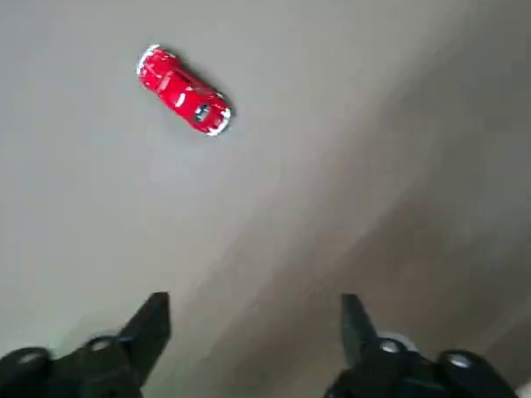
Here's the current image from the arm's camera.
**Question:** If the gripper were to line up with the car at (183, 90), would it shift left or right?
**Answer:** left

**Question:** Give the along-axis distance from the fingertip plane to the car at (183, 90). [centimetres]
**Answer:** 22.7

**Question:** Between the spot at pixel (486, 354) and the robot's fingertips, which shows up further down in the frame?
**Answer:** the spot at pixel (486, 354)

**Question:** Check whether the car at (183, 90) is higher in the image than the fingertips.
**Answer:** yes

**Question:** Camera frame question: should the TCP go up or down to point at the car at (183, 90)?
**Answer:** up

